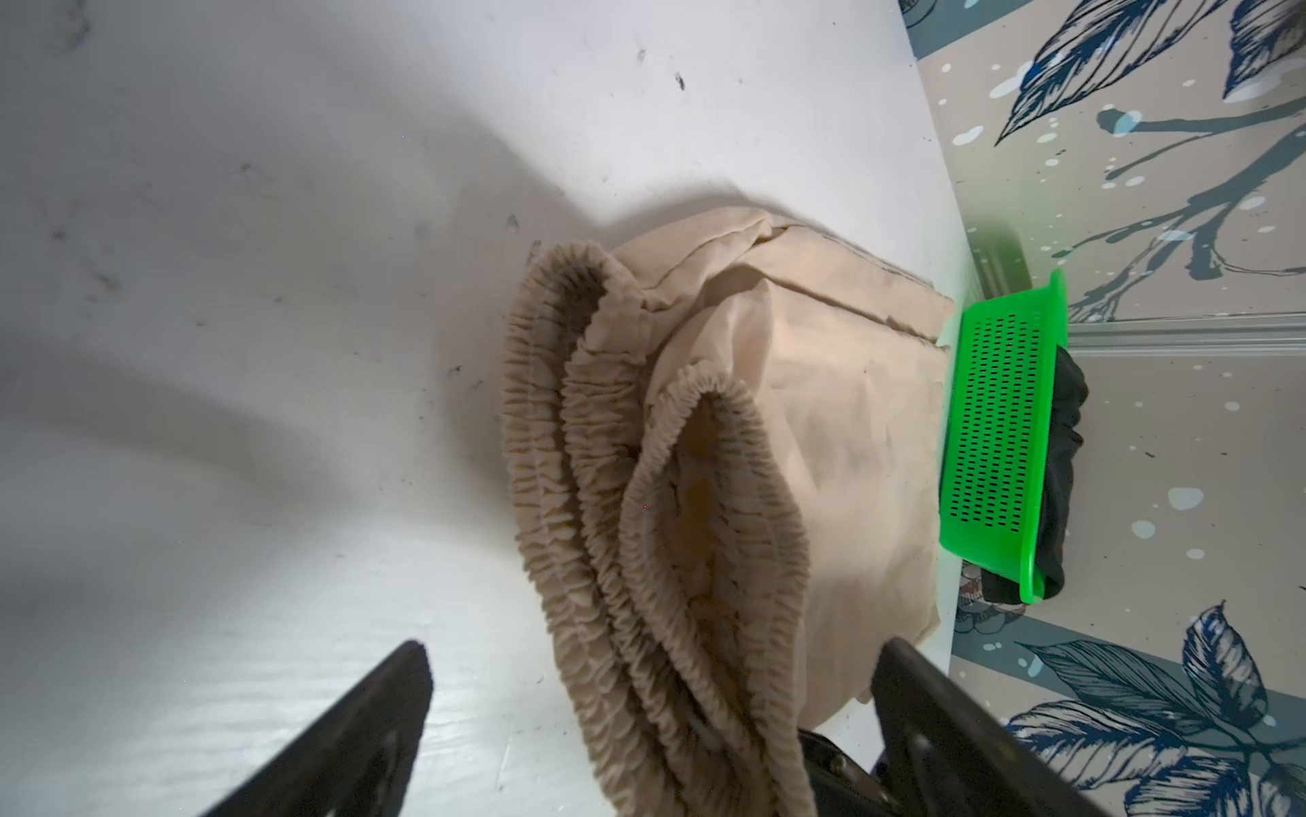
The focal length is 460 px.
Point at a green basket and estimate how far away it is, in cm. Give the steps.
Position in the image: (1013, 327)
Opposite edges: (989, 570), (1015, 294)
Span in the image = √((1015 - 989)² + (570 - 294)²) = 277 px
Real span ≈ 31.1 cm
Distance = focal length · real span / span in the image = 460 · 31.1 / 277 = 51.6 cm
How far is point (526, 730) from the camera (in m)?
0.16
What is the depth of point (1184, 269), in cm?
59.1
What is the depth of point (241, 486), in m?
0.10
